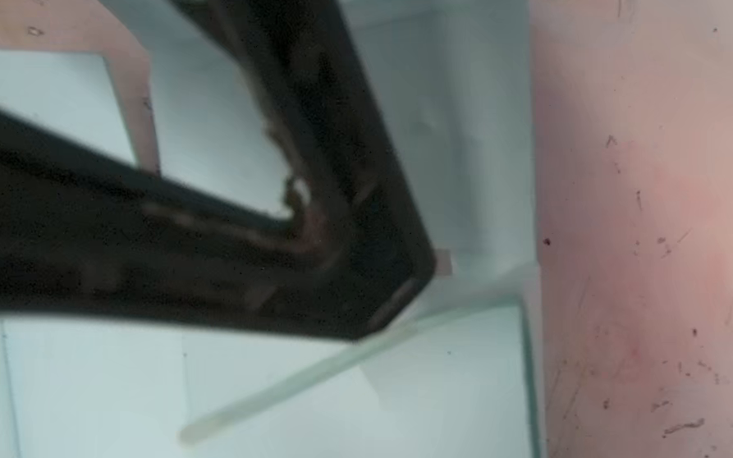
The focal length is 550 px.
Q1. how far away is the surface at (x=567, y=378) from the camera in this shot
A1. Roughly 22.7 centimeters.

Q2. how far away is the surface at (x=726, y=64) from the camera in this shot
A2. Roughly 29.3 centimeters.

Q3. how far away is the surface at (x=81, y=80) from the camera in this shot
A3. Roughly 20.8 centimeters.

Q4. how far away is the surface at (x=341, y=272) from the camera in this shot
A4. Roughly 6.7 centimeters.

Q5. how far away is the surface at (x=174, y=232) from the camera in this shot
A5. Roughly 6.1 centimeters.

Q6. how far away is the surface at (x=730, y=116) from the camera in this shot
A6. Roughly 28.5 centimeters.

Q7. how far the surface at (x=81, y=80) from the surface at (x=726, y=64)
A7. Roughly 30.5 centimeters.

